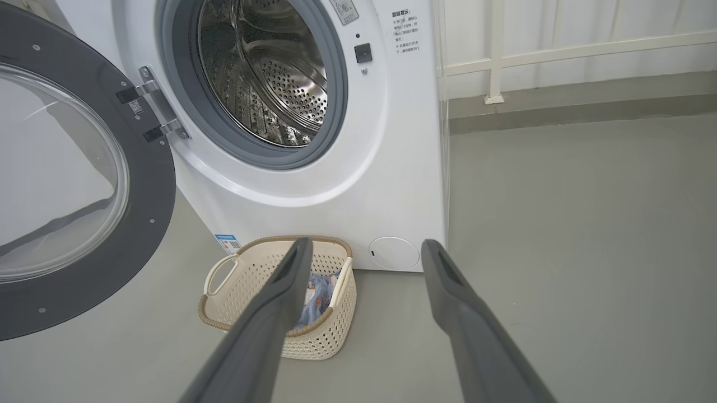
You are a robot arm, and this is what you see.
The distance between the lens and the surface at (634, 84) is 94.3 centimetres.
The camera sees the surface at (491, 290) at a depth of 53.5 centimetres.
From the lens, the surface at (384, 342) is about 50.3 centimetres away.
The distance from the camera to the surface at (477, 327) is 6.4 centimetres.
